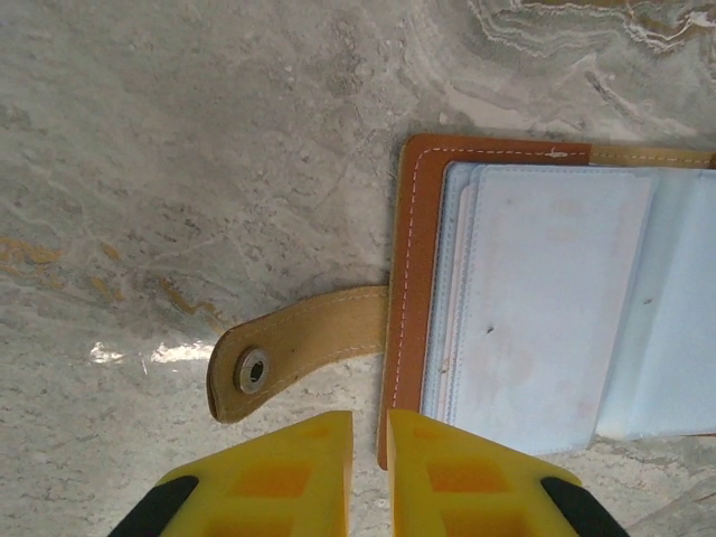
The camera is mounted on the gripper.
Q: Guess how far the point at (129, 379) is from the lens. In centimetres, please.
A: 11 centimetres.
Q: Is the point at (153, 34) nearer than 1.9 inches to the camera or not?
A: No.
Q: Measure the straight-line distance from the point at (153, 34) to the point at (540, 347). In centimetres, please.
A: 13 centimetres.
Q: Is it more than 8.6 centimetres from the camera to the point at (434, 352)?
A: Yes.
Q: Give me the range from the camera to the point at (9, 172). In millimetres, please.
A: 93 millimetres.
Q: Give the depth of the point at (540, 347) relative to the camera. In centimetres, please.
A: 13 centimetres.
